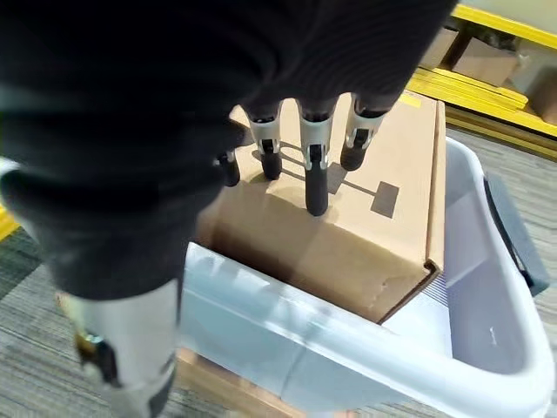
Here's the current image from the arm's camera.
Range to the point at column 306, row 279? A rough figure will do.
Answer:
~20 cm
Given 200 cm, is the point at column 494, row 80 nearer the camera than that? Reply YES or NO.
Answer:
YES
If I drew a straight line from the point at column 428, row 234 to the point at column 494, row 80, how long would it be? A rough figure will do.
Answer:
~167 cm
